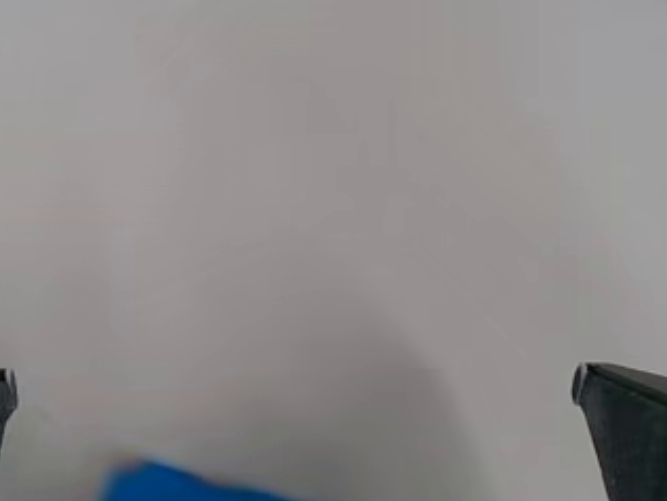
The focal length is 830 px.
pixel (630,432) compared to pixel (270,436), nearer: pixel (630,432)
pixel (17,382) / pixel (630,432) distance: 9 cm
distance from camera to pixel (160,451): 12 cm
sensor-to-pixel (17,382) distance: 12 cm
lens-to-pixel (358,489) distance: 12 cm
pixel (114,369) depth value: 13 cm
